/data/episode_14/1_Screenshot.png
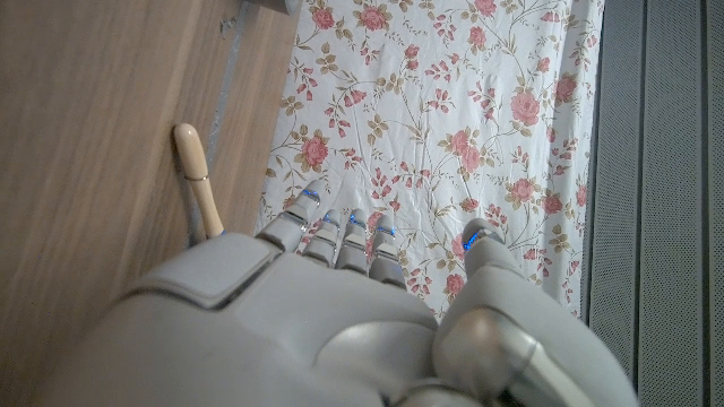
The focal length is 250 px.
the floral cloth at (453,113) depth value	633 millimeters
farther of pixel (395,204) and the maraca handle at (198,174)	pixel (395,204)
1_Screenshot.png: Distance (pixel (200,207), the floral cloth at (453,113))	591 millimeters
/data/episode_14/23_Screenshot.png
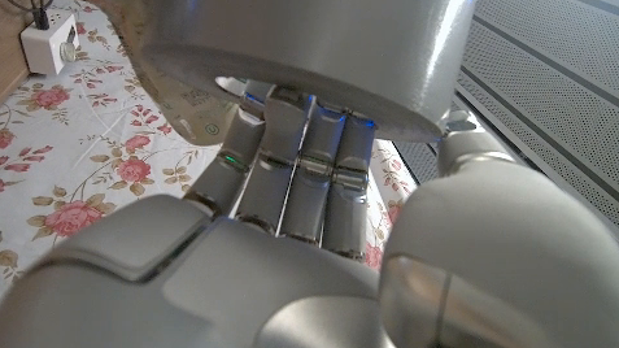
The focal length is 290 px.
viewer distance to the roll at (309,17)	70 millimeters
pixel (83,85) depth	603 millimeters
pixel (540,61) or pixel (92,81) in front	pixel (92,81)
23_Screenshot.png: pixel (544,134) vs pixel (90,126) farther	pixel (544,134)
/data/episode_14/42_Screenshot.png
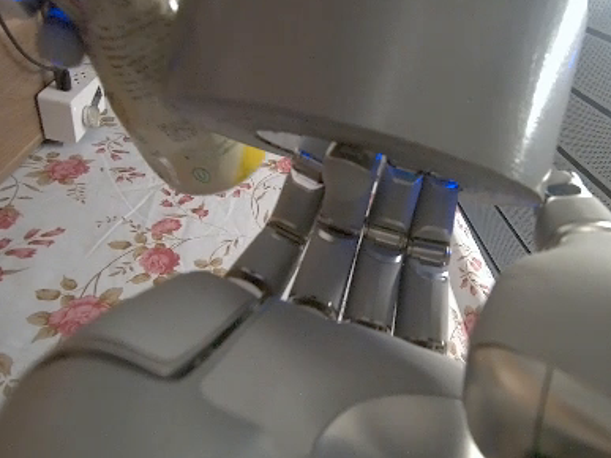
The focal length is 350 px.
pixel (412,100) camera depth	71 millimeters
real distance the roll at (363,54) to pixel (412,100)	13 millimeters
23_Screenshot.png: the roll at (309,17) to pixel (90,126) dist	609 millimeters
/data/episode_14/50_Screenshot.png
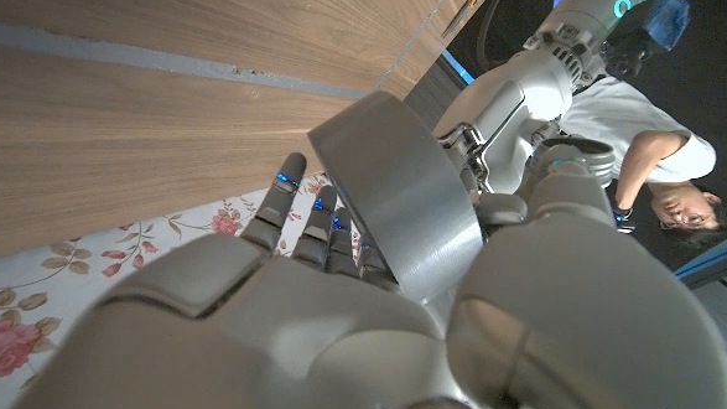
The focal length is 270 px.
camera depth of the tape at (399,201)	116 millimeters
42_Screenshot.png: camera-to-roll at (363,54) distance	71 millimeters
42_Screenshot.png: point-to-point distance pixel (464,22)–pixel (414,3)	11 millimeters
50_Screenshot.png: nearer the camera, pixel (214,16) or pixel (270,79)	pixel (214,16)
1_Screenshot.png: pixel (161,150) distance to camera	185 millimeters
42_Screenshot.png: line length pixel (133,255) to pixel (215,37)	520 millimeters
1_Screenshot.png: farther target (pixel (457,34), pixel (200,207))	pixel (457,34)
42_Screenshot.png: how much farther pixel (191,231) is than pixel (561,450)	565 millimeters
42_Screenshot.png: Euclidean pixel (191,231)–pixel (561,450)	602 millimeters
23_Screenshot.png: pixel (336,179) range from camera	120 millimeters
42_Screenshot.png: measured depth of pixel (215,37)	85 millimeters
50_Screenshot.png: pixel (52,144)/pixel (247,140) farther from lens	pixel (247,140)
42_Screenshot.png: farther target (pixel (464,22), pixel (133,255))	pixel (133,255)
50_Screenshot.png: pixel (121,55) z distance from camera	251 millimeters
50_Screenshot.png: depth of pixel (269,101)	430 millimeters
